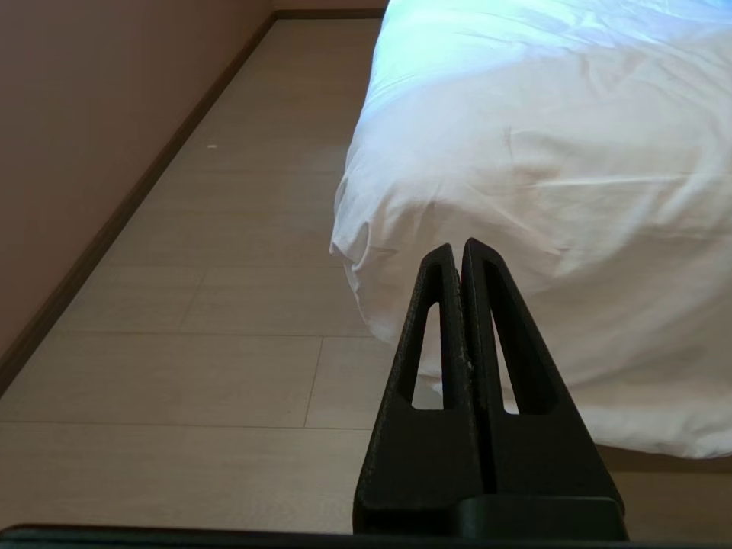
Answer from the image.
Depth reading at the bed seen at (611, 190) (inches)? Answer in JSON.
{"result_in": 14.1}
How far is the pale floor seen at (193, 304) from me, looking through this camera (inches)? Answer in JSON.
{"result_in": 42.3}
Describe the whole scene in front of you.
A bed covered in white bedding fills the right side of the view, with bluish light falling on its far part. To the left is a strip of pale plank flooring, bordered by a wall with a dark baseboard. A black two-fingered gripper points forward from the bottom of the view.
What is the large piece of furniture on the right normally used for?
It is normally used for sleeping or resting on.
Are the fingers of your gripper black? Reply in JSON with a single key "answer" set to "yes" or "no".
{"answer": "yes"}
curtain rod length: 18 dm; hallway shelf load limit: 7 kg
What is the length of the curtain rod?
The curtain rod is 18 dm long.
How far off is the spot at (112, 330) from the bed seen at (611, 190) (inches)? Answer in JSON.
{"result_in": 39.3}
